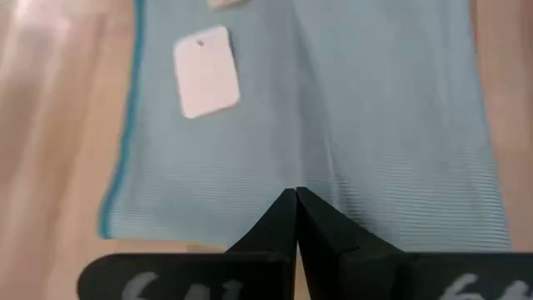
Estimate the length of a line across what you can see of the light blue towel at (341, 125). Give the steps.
Real size ~ 18.6 cm
Endpoints: (125, 125), (485, 125)
Size in pixels = 485 - 125 = 360 px
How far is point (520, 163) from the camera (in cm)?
10.8
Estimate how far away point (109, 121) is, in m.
0.168
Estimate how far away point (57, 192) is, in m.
0.167
